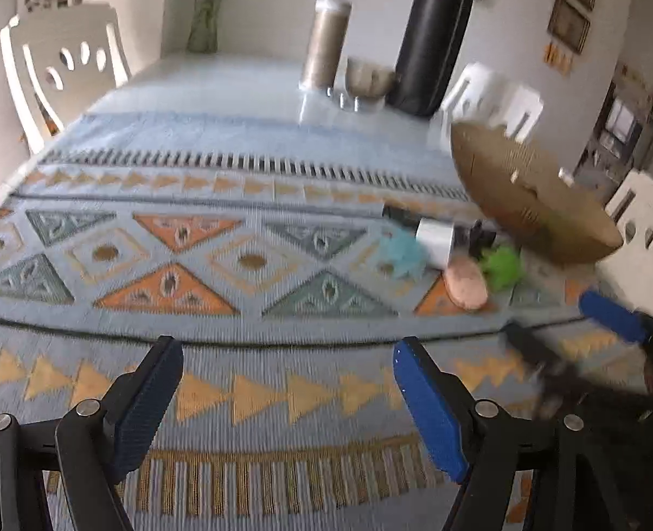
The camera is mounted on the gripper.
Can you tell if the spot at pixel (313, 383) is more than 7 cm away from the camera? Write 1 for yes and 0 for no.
1
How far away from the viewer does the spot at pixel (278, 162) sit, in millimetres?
about 319 mm
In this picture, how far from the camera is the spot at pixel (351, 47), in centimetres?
about 86.3 cm
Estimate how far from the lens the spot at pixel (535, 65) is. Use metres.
about 0.968 m
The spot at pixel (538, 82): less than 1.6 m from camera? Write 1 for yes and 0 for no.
1
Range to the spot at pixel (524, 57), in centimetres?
about 94.5 cm
